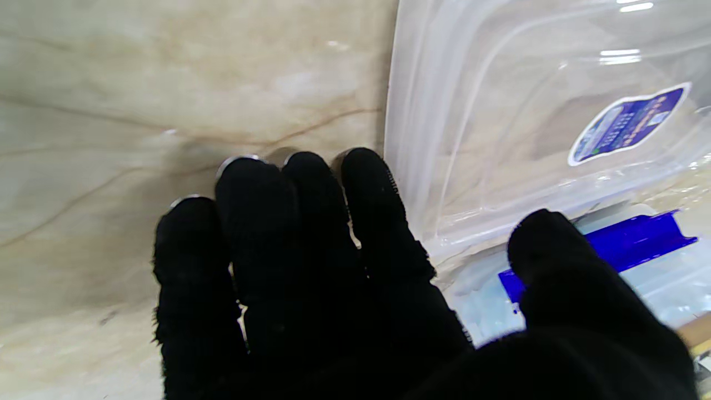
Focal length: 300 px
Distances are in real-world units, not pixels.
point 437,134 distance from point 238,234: 8.2 cm.
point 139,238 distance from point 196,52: 7.3 cm.
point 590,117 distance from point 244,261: 16.5 cm.
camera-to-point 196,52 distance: 7.2 cm.
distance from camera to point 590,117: 14.4 cm.
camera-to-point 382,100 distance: 9.9 cm.
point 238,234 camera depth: 7.6 cm.
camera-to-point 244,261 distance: 7.5 cm.
